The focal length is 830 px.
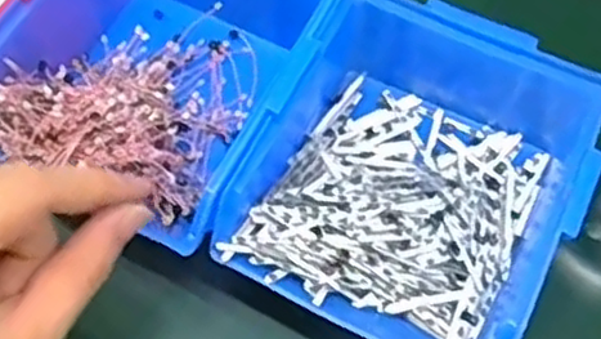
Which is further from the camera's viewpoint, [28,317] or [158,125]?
[158,125]

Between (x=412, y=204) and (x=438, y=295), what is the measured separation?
0.043m

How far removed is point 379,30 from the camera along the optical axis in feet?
1.312

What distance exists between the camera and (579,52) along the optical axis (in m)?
0.635

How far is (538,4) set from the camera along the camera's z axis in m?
0.647

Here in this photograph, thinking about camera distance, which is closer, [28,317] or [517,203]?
[28,317]

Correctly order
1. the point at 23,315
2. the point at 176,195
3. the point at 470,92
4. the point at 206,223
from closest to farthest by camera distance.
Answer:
the point at 23,315 → the point at 206,223 → the point at 176,195 → the point at 470,92

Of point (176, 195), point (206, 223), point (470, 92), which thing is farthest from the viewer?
point (470, 92)

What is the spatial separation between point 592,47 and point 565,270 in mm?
307

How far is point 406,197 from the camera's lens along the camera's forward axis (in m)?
0.368

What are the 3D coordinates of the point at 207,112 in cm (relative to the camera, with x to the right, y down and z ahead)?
(-4.4, -2.7, 39.5)

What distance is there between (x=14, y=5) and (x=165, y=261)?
12.8 centimetres

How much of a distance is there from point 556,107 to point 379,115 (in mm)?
83

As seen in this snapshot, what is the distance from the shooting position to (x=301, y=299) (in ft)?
1.066

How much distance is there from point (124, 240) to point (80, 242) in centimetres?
1.6

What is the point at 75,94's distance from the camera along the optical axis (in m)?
0.363

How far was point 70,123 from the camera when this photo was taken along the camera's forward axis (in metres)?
0.344

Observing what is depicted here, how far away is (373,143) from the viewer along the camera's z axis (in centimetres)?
39.6

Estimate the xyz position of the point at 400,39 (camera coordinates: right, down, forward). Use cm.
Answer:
(4.8, -6.2, 40.0)

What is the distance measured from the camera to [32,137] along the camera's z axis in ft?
1.106

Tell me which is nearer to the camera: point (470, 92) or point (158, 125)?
point (158, 125)

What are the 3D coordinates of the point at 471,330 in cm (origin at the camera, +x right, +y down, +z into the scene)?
(7.0, 6.6, 34.1)

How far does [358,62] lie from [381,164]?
0.177 feet
